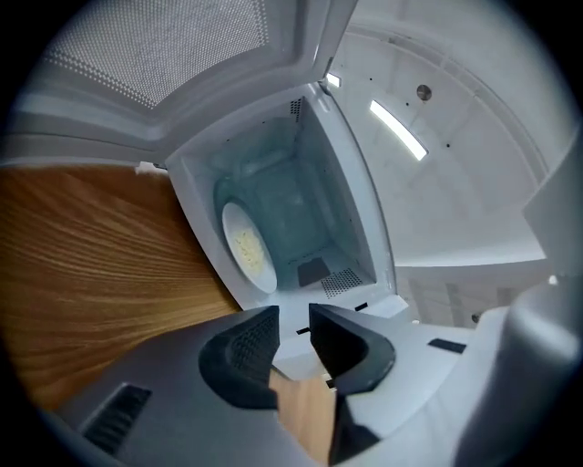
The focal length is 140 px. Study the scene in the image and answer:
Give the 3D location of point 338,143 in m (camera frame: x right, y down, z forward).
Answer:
(0.052, -0.107, 0.137)

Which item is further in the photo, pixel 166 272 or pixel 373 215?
pixel 373 215

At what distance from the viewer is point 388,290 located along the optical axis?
175 millimetres

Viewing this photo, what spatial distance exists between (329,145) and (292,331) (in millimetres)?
261

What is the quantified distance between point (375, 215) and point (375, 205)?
0.012 metres

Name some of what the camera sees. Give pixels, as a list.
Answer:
- plate [247, 246]

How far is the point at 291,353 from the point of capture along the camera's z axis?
0.169 m

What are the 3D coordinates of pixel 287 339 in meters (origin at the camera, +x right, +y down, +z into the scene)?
(-0.009, 0.156, 0.181)

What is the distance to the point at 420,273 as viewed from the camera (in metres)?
1.404

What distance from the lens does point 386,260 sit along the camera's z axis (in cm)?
16.7

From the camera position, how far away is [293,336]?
0.596 feet

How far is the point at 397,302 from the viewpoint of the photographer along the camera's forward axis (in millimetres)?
163

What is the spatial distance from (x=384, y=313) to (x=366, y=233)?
0.395 ft

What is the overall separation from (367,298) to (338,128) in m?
0.229

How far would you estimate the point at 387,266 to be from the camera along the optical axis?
169 mm

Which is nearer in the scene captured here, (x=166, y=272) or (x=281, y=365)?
(x=166, y=272)

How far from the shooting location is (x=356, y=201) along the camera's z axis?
0.154 metres
